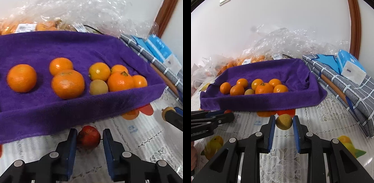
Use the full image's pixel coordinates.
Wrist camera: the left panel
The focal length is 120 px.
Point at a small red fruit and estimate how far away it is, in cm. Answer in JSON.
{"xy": [89, 136], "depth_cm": 11.4}
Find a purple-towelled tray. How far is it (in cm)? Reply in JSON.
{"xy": [45, 116], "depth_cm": 10.7}
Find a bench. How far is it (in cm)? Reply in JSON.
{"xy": [146, 141], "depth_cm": 15.5}
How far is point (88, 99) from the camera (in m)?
0.124
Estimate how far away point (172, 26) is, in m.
0.447
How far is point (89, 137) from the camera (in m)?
0.114
